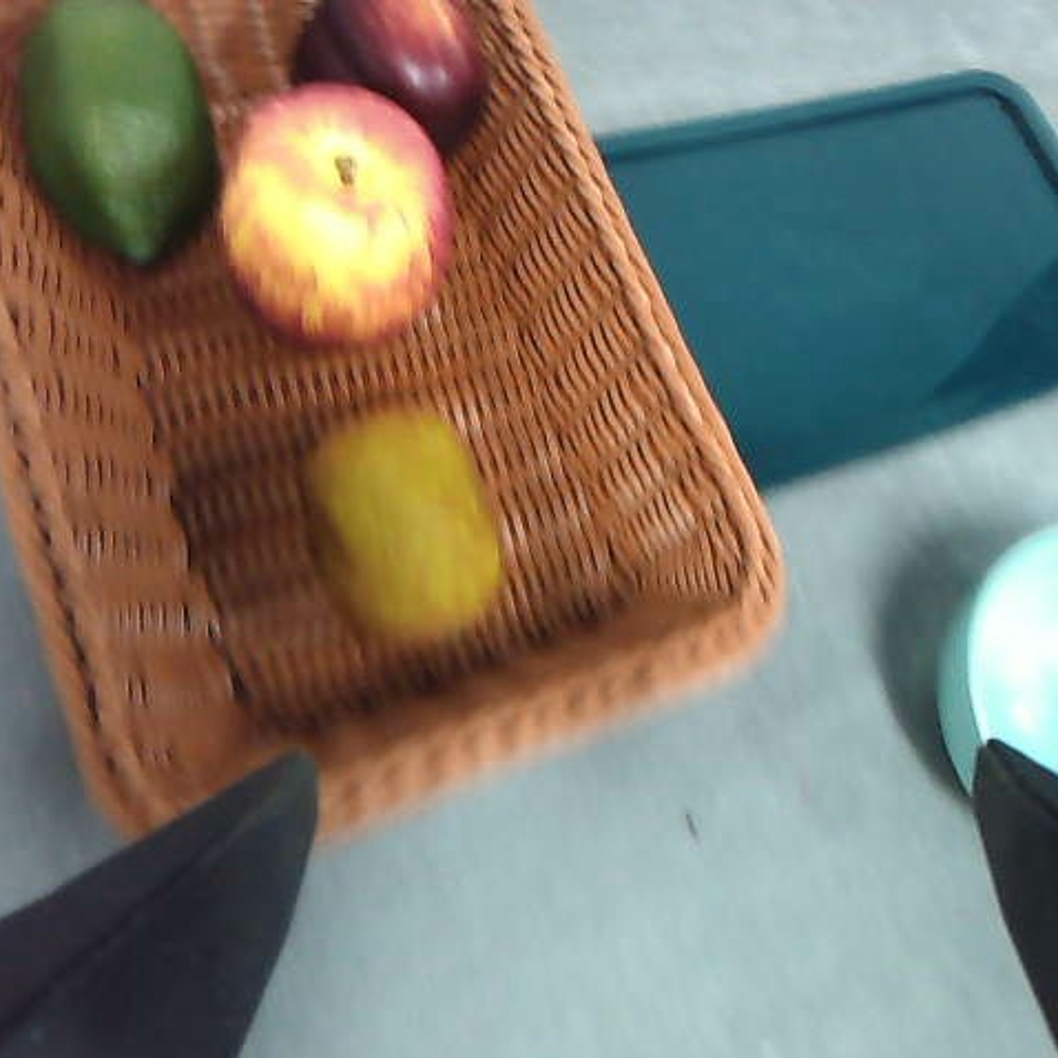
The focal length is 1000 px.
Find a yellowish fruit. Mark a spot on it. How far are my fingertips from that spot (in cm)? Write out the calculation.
Where the fingertips would meet: pixel (658, 774), depth ≈ 12.3 cm
Yellowish fruit: pixel (406, 525), depth ≈ 28.6 cm
Forward = object depth - fingertip depth = 28.6 - 12.3 = 16.3 cm
Right of the fingertips ≈ -7.1 cm
Down from the fingertips ≈ -3.2 cm
Straight-line distance = sqrt(forward^2 + right^2 + down^2) = sqrt(16.3^2 + (-7.1)^2 + (-3.2)^2) = 18.1 cm
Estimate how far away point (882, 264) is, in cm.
44.0
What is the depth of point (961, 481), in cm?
41.5
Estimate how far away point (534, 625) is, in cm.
33.7
